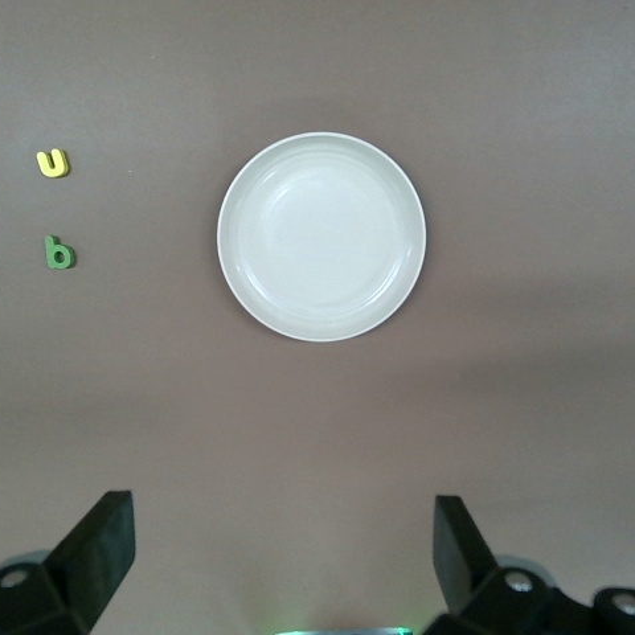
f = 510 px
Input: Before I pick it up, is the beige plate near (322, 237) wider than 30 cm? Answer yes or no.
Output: No.
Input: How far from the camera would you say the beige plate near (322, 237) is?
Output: The beige plate near (322, 237) sits about 50.7 cm away.
